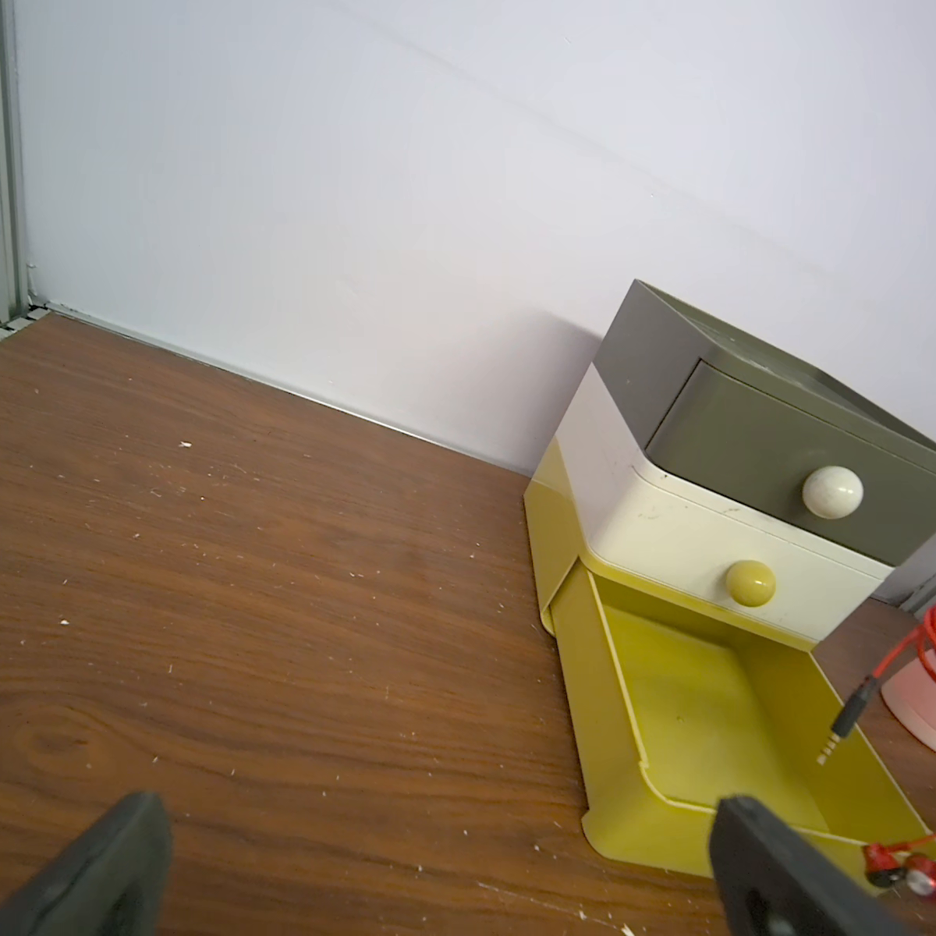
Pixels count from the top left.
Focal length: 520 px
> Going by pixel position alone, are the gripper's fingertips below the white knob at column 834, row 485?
Yes.
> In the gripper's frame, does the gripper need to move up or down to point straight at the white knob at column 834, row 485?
For pointing at the white knob at column 834, row 485, the required vertical shift in the gripper's own frame is down.
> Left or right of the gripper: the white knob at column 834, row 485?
Relative to the end effector, the white knob at column 834, row 485 falls on the right.
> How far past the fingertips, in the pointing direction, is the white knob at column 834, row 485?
Projected onto the approach axis, the distance from the fingertips to the white knob at column 834, row 485 comes to 21.2 centimeters.
